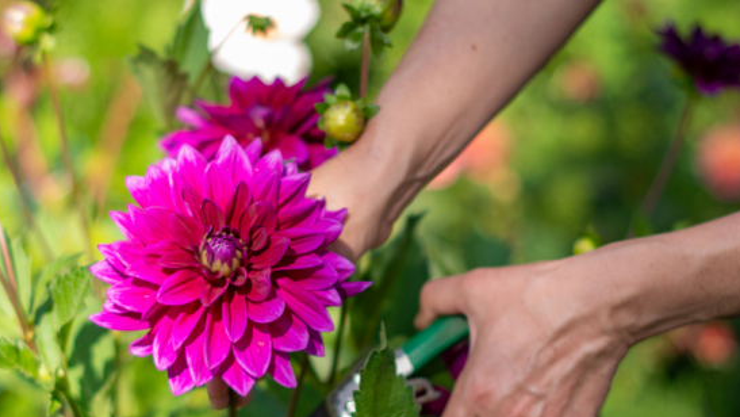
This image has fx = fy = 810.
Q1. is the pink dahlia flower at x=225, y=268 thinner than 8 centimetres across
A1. no

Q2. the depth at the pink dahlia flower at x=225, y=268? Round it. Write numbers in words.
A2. thirty-nine centimetres

